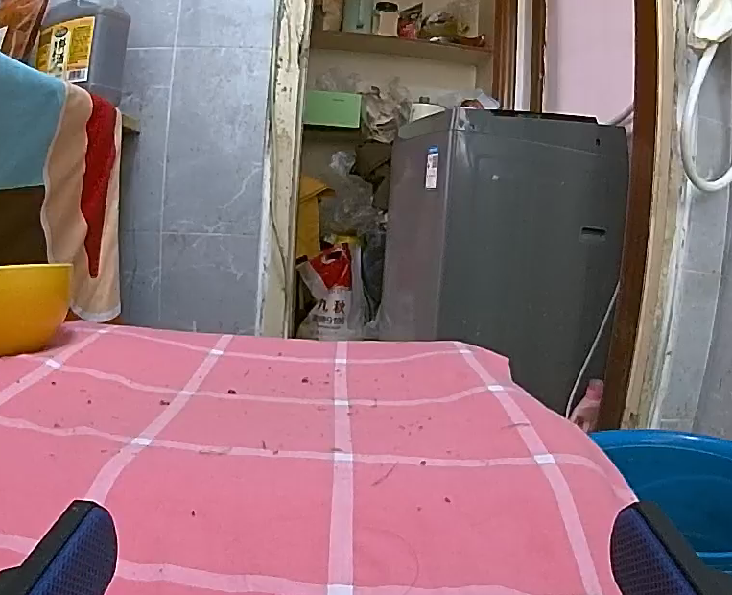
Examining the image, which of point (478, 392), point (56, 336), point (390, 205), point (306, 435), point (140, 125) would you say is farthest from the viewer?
point (390, 205)

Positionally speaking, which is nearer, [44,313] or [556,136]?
[44,313]

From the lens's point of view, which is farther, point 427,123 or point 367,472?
point 427,123

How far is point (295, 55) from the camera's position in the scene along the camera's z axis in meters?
0.87

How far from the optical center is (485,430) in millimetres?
332

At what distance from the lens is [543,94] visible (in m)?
1.98

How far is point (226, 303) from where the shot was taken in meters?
0.91

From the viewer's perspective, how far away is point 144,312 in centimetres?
89.3

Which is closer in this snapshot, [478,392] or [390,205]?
[478,392]

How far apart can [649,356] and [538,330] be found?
370mm

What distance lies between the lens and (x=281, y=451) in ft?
0.96

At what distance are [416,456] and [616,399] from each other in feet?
3.17

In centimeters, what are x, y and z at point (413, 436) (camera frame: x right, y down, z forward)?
(2.7, 7.8, 32.7)

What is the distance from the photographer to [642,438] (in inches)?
22.07

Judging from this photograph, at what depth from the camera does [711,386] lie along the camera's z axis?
1.00 meters

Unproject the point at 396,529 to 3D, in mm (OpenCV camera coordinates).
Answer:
(13, 96, 230)

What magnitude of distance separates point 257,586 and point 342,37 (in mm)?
2169

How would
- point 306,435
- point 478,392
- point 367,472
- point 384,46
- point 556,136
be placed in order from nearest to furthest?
1. point 367,472
2. point 306,435
3. point 478,392
4. point 556,136
5. point 384,46

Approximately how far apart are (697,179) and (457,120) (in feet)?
1.85

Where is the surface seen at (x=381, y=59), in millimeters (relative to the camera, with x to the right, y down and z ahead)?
(61, -927, 2159)

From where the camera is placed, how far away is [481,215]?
4.323ft

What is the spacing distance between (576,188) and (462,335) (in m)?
0.46

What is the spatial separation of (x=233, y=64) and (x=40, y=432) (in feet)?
2.37
